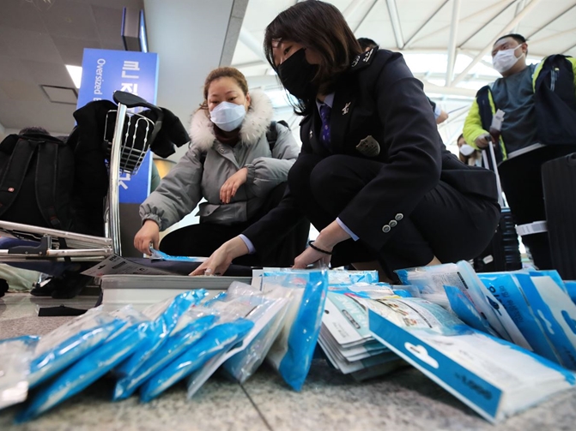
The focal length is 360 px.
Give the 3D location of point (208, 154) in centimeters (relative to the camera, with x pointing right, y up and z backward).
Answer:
(-30, 23, -135)

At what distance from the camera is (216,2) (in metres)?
2.73

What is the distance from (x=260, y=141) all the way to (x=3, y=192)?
0.85 metres

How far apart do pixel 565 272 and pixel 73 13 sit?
12.0ft

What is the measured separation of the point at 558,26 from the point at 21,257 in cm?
661

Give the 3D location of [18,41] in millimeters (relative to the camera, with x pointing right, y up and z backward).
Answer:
(-2471, 1598, -3331)

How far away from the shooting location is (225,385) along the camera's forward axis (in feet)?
1.11

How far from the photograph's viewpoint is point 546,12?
15.6 ft

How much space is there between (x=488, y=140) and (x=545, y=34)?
488 cm

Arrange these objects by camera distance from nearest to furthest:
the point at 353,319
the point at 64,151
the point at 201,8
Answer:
the point at 353,319 < the point at 64,151 < the point at 201,8

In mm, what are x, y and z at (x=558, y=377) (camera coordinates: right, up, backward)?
(232, -139, -312)

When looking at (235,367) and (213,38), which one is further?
(213,38)

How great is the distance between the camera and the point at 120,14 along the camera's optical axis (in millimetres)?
2985

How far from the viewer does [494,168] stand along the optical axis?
6.00ft

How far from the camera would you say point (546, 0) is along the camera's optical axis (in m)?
4.57

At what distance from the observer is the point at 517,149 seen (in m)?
1.52

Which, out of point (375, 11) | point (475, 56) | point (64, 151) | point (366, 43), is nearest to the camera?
point (366, 43)

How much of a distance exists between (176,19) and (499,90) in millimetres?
2437

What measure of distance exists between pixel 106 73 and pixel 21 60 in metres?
1.96

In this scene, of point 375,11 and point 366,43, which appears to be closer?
point 366,43

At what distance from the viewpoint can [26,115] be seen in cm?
492

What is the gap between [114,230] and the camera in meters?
1.06

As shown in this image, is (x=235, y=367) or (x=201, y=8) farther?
(x=201, y=8)
